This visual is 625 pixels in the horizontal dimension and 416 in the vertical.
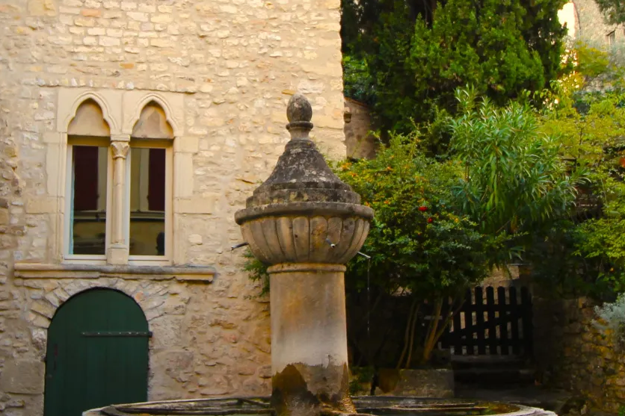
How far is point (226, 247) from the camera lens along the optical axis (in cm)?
939

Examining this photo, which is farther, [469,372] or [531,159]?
[469,372]

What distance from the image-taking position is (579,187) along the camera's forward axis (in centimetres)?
1019

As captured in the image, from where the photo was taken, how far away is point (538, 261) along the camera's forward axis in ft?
34.0

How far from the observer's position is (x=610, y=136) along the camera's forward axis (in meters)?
10.4

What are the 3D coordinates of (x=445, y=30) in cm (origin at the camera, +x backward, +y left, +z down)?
(-1199, -171, -233)

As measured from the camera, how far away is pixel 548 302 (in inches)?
450

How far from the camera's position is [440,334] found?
961 cm

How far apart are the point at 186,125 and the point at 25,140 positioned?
167 cm

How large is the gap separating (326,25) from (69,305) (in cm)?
417

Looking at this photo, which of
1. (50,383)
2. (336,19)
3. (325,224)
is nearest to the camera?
(325,224)

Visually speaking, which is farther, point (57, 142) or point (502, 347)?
point (502, 347)

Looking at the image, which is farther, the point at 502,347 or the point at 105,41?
the point at 502,347

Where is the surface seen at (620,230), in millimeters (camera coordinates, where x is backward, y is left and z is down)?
(-9791, -3134, 211)

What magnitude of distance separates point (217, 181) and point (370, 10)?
5.14 metres

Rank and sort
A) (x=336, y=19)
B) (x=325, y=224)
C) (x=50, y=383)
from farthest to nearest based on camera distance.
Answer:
1. (x=336, y=19)
2. (x=50, y=383)
3. (x=325, y=224)

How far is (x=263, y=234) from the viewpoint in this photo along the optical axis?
5.34 m

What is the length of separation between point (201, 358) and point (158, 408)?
3.39 metres

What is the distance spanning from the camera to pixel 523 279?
39.6 feet

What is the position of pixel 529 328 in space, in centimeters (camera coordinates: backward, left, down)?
(-1190, -268, 149)

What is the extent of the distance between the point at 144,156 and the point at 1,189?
1.53 meters

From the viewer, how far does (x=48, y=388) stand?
866 cm

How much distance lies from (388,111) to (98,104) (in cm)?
444
